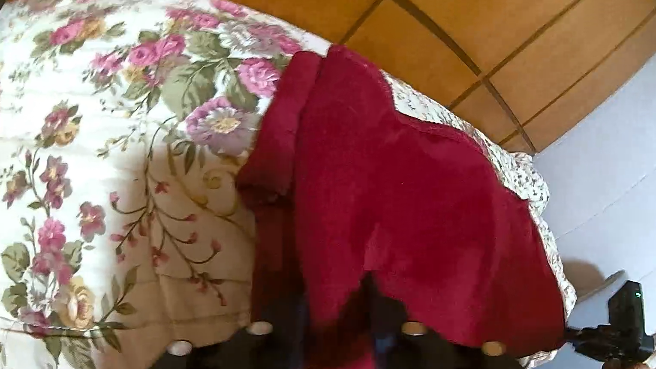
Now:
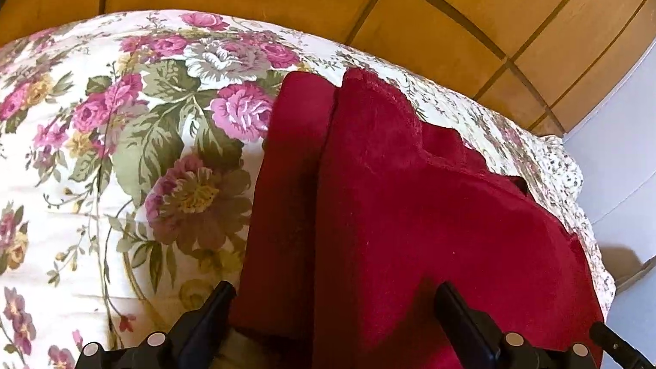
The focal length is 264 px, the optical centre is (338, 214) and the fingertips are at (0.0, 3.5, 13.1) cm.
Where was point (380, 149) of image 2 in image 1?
[351, 99]
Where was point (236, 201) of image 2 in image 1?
[251, 131]
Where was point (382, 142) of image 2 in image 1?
[353, 95]
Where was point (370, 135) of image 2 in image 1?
[344, 89]
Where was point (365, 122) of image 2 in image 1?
[341, 80]
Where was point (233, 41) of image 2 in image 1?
[253, 27]
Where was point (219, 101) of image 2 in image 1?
[244, 66]
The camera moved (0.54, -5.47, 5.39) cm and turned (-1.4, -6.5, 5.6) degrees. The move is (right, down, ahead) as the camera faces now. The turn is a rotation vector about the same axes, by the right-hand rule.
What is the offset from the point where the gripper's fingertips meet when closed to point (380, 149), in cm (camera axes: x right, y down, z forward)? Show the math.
Same point in image 1: (351, 99)
Lens distortion: too large to triangulate
Estimated depth ≈ 13.8 cm
Right of the camera = (x − centre x) × depth / focal length = (380 − 338) × 13.8 / 264 = 2.2 cm
Down from the camera = (y − centre y) × depth / focal length = (149 − 214) × 13.8 / 264 = -3.4 cm
Offset = (right, down, depth) − fingertips = (2.2, -3.4, 13.8) − (0.0, 3.5, 13.1) = (2.2, -6.9, 0.7) cm
Between the fingers? no
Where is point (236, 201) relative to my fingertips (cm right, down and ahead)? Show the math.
Same point in image 1: (251, 131)
Lens distortion: too large to triangulate
Estimated depth ≈ 13.6 cm
Right of the camera ≈ -5.5 cm
Down from the camera ≈ -0.7 cm
Offset = (right, down, depth) − fingertips = (-5.5, -0.7, 13.6) − (0.0, 3.5, 13.1) = (-5.5, -4.2, 0.5) cm
Between the fingers? no
